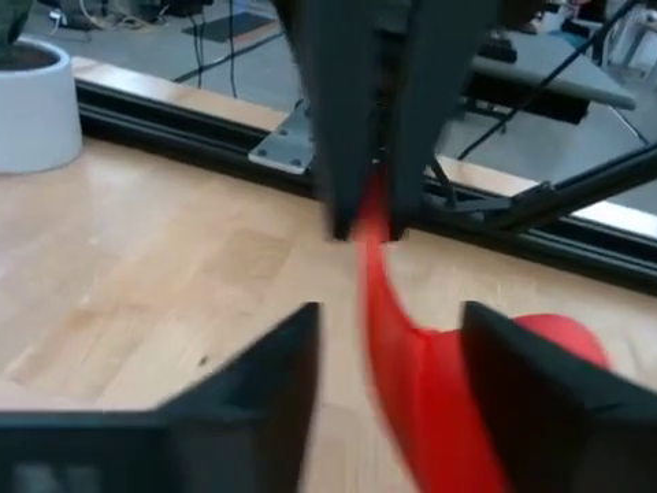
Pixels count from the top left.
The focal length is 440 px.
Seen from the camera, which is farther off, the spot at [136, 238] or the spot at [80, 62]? the spot at [80, 62]
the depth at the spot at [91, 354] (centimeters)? 22.7 centimetres
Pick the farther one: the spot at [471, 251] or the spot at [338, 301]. the spot at [471, 251]
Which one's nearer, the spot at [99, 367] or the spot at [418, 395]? the spot at [418, 395]
